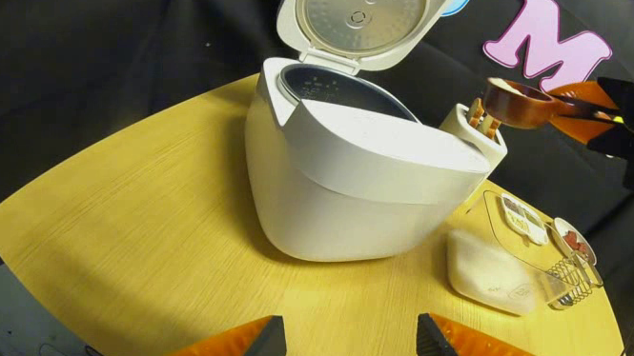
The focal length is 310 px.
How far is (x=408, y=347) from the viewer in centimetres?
25.7

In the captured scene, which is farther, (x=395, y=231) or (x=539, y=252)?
(x=539, y=252)

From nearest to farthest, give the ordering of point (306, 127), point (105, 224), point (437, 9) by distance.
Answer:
point (306, 127) < point (105, 224) < point (437, 9)

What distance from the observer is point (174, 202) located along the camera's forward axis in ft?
1.000

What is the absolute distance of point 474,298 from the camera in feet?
1.131

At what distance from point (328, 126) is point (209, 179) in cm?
21.0

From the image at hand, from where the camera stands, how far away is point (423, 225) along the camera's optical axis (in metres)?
0.300

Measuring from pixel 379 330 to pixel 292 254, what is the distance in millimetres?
126

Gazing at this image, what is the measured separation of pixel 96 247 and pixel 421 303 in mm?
355

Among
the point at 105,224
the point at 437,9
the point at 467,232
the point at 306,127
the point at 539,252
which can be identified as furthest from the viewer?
the point at 539,252

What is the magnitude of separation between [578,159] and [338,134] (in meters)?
0.868

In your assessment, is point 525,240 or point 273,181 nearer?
point 273,181

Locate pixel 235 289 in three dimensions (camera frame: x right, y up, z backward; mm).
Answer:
(-76, -114, -252)

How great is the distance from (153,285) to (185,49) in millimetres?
767

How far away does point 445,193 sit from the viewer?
264mm

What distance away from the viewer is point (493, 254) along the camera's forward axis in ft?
1.399

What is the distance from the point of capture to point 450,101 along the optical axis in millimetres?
725

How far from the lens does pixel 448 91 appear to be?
71.3 centimetres

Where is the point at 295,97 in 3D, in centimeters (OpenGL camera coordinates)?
(-2.3, 9.3, -30.0)

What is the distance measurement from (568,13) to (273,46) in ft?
2.725

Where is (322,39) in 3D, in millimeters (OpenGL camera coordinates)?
(4, 228, -401)

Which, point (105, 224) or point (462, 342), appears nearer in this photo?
point (462, 342)

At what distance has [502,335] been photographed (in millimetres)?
307
